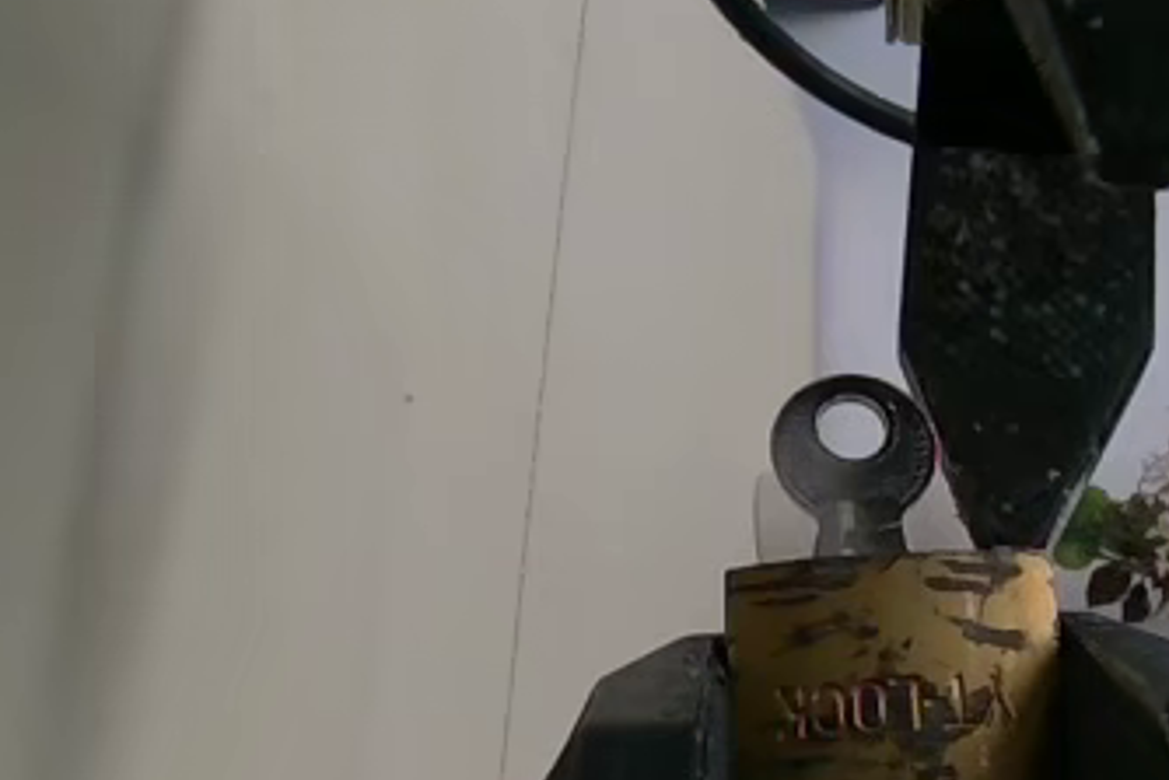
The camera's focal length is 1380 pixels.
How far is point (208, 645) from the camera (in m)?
0.250
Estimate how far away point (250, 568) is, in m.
0.265
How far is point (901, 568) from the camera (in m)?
0.096
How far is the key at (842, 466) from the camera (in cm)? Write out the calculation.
Actual size ~ 1.2 cm
Edges: (775, 466), (932, 466)
Size in the image = 932 - 775 = 157 px
Distance = focal length * actual size / size in the image = 1380 * 1.2 / 157 = 10.5 cm
